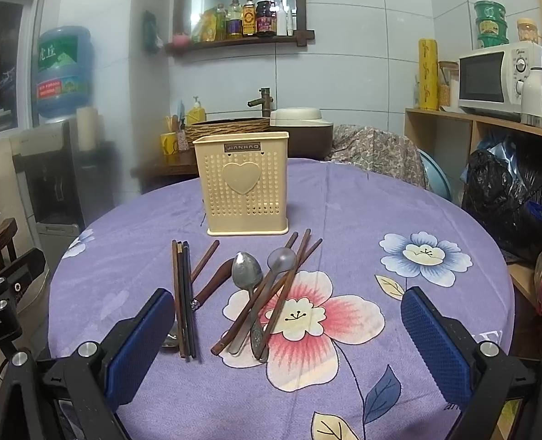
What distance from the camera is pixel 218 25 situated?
3.741 feet

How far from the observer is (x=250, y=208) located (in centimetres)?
43.6

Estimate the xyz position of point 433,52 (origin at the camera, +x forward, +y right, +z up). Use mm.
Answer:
(982, 754, 786)

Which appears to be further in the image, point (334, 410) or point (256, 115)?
point (256, 115)

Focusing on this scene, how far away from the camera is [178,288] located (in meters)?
0.313

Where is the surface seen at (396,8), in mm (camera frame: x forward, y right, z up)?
(1080, 660, 1139)

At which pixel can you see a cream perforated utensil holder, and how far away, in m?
(242, 185), 0.419 m

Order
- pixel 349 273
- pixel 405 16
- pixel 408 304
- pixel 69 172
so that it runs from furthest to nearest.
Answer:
pixel 405 16 > pixel 69 172 > pixel 349 273 > pixel 408 304

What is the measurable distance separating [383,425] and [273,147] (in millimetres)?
359

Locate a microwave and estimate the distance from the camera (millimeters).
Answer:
(497, 82), 633 millimeters

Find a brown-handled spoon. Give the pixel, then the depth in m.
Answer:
(214, 281), 0.327 m

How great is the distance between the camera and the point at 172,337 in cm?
24.2

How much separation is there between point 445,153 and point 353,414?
1443 mm

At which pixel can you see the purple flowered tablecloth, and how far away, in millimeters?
(378, 208), 523 millimeters

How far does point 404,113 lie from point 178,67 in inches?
49.64

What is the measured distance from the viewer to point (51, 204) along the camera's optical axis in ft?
3.059

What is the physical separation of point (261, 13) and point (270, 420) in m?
1.457

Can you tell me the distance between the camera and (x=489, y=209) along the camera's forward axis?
2.019ft

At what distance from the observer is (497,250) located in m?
0.339

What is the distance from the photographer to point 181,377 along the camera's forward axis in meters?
0.207
